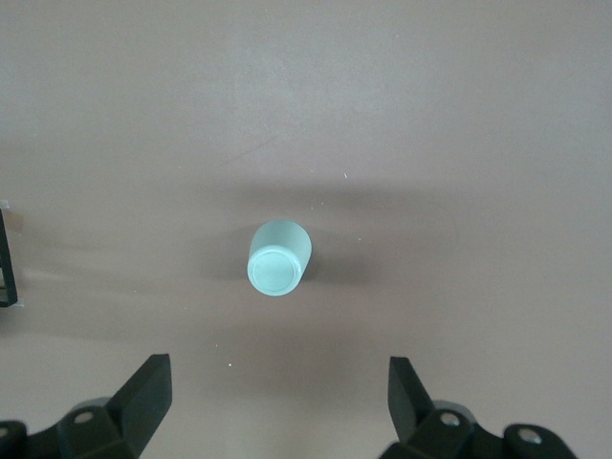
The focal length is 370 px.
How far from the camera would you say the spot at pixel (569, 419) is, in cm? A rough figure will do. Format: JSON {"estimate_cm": 52}
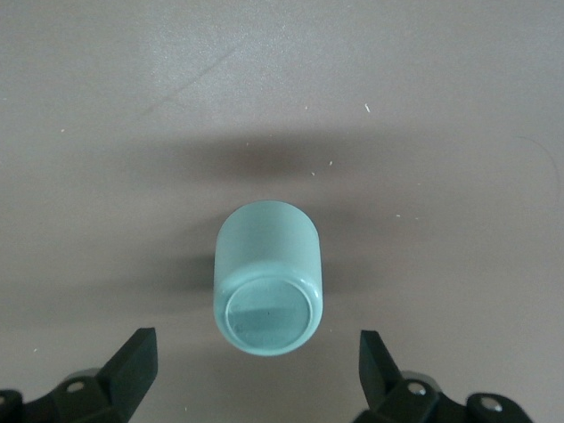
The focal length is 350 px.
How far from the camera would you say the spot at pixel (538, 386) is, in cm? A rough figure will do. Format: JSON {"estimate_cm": 31}
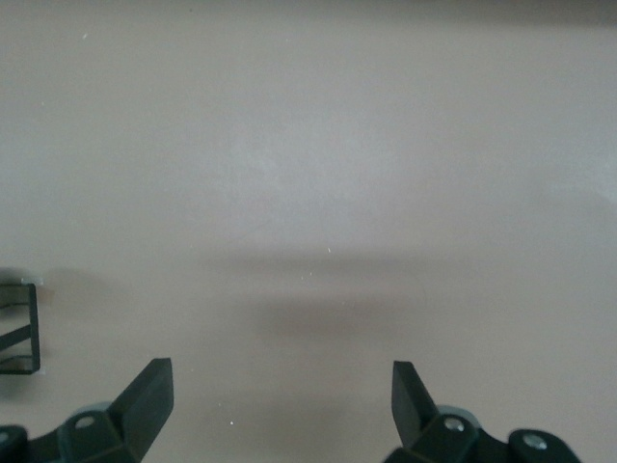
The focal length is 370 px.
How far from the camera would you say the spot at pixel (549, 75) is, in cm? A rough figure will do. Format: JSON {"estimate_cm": 52}
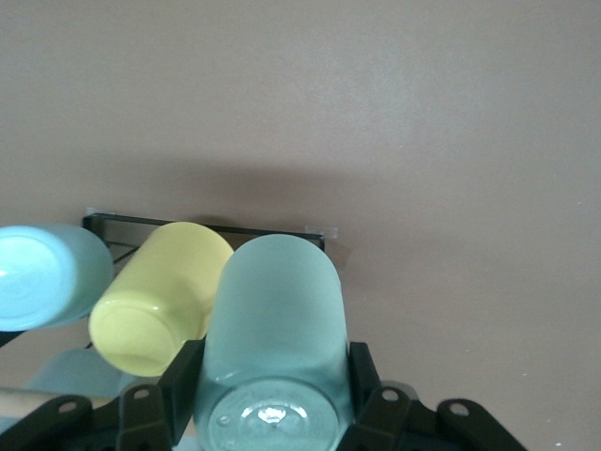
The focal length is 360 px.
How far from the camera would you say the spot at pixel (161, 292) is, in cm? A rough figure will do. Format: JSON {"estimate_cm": 19}
